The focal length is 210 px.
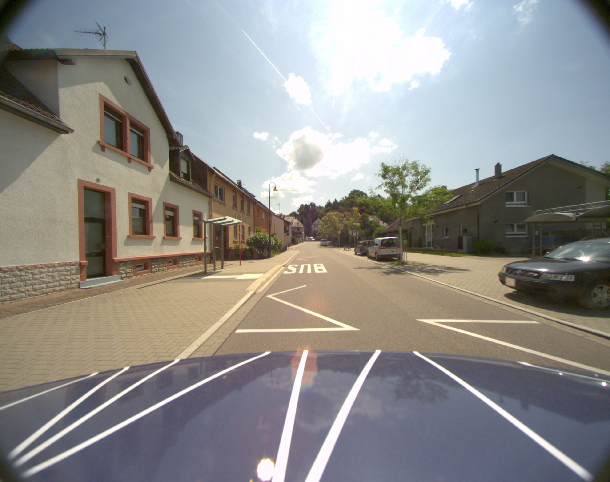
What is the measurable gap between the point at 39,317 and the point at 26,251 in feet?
7.21

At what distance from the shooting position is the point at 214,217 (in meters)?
16.2

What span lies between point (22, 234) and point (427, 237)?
3176cm

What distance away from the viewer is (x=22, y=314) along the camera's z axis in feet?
16.3

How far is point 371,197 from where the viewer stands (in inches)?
549

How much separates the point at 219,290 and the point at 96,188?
572cm

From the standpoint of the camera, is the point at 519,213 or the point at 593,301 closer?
the point at 593,301

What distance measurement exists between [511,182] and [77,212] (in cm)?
2783

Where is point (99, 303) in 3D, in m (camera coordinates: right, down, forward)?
(-5.67, 1.63, 5.87)

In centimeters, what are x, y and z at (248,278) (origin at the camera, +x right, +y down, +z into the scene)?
(-245, 148, 907)

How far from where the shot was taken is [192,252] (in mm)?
13251

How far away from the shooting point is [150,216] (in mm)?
9964

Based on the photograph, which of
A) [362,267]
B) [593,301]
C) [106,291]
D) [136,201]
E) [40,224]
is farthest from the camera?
[362,267]

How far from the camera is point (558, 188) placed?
18.6m

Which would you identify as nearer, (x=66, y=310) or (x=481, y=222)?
(x=66, y=310)

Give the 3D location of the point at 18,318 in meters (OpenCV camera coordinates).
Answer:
(-6.29, 1.64, 4.69)

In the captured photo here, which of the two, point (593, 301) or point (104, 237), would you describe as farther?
point (104, 237)

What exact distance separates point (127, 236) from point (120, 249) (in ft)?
1.93

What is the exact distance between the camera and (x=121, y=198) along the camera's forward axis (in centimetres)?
849

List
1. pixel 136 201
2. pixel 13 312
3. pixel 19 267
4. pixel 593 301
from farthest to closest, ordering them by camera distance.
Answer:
pixel 136 201
pixel 19 267
pixel 13 312
pixel 593 301

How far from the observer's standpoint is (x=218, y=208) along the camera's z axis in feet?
56.0

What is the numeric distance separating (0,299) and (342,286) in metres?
9.26

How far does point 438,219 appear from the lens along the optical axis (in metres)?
24.9
